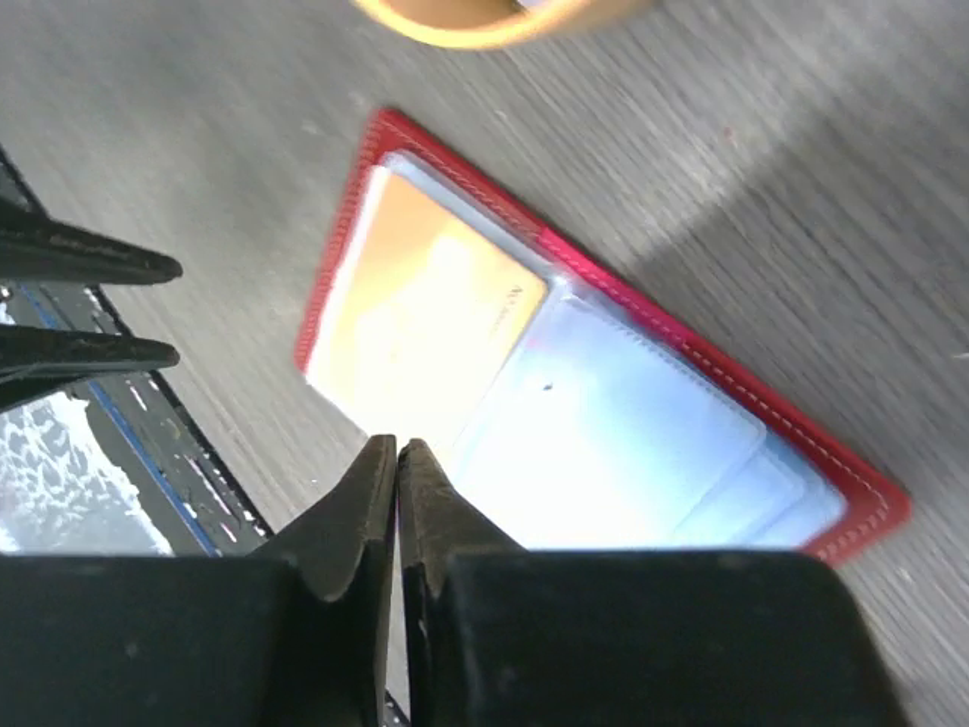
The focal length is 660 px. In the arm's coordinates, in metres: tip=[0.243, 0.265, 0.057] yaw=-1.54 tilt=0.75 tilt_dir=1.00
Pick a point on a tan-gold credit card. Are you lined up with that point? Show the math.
Tan-gold credit card: pixel (435, 299)
Going straight down, the gripper lands at: (495, 377)
Gap right in the image ≈ -0.020 m
Gap up in the image ≈ 0.019 m
Image right, in the arm's axes = (cos(yaw), sin(yaw)) = (cos(-1.54), sin(-1.54)) = (0.031, -1.000)
Image up, in the arm's axes = (-sin(yaw), cos(yaw)) = (1.000, 0.031)
Move = gap right × image right + gap up × image up = -0.020 × (0.031, -1.000) + 0.019 × (1.000, 0.031) = (0.018, 0.021) m
New position = tip + move = (0.243, 0.265) + (0.018, 0.021) = (0.261, 0.286) m
Distance to move = √(0.018² + 0.021²) = 0.028 m
Lined up (within 0.02 m)? 0.028 ≥ 0.02, so no
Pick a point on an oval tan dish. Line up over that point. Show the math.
Oval tan dish: pixel (456, 29)
Going straight down, the gripper lands at: (495, 377)
Gap right in the image ≈ 0.009 m (measured parallel to the ground, though from here the point appears left of the landing spot)
Gap up in the image ≈ 0.086 m
Image right, in the arm's axes = (cos(yaw), sin(yaw)) = (cos(-1.54), sin(-1.54)) = (0.031, -1.000)
Image up, in the arm's axes = (-sin(yaw), cos(yaw)) = (1.000, 0.031)
Move = gap right × image right + gap up × image up = 0.009 × (0.031, -1.000) + 0.086 × (1.000, 0.031) = (0.086, -0.006) m
New position = tip + move = (0.243, 0.265) + (0.086, -0.006) = (0.329, 0.259) m
Distance to move = √(0.086² + (-0.006)²) = 0.086 m
Lined up before moving (within 0.02 m)? 0.086 ≥ 0.02, so no
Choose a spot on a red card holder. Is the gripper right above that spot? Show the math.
Red card holder: pixel (875, 514)
Going straight down, the gripper lands at: (495, 377)
Gap right in the image ≈ 0.092 m
Gap up in the image ≈ -0.006 m
Image right, in the arm's axes = (cos(yaw), sin(yaw)) = (cos(-1.54), sin(-1.54)) = (0.031, -1.000)
Image up, in the arm's axes = (-sin(yaw), cos(yaw)) = (1.000, 0.031)
Move = gap right × image right + gap up × image up = 0.092 × (0.031, -1.000) + (-0.006) × (1.000, 0.031) = (-0.003, -0.092) m
New position = tip + move = (0.243, 0.265) + (-0.003, -0.092) = (0.240, 0.173) m
Distance to move = √((-0.003)² + (-0.092)²) = 0.092 m
Lined up (within 0.02 m)? 0.092 ≥ 0.02, so no
